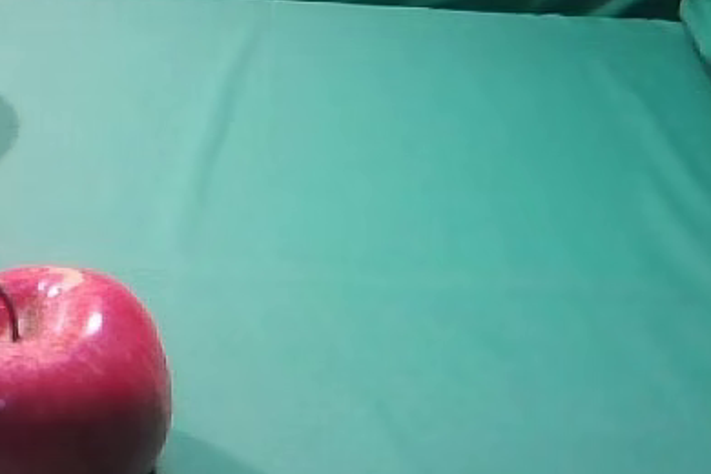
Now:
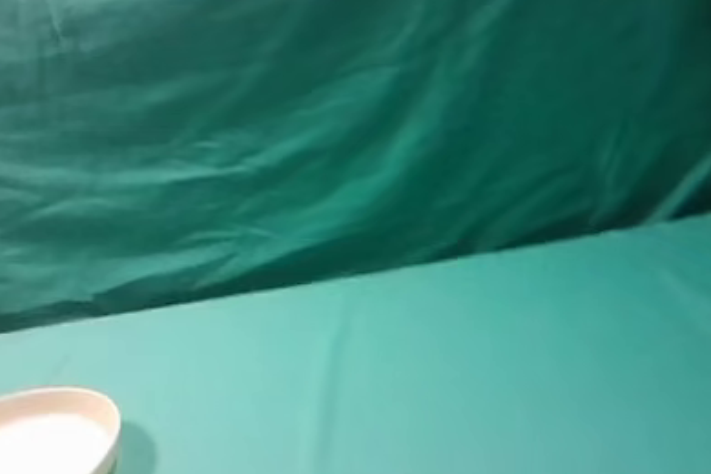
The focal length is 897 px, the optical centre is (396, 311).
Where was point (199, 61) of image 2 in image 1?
out of view
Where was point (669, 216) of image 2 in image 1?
[617, 13]
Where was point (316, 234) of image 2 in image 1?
out of view
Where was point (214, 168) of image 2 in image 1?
out of view
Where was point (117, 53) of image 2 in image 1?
out of view
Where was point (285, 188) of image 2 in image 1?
out of view
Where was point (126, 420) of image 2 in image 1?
out of view
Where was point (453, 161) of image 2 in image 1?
out of view
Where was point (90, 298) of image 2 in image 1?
out of view
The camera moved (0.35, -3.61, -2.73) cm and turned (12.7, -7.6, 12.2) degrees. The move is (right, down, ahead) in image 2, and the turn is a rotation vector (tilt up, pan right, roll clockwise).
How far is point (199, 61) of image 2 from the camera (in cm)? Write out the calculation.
Same point in image 1: out of view, so can't triangulate
Depth by eye: about 71.1 cm
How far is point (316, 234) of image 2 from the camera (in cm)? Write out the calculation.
Same point in image 1: out of view, so can't triangulate
Depth by eye: about 76.2 cm
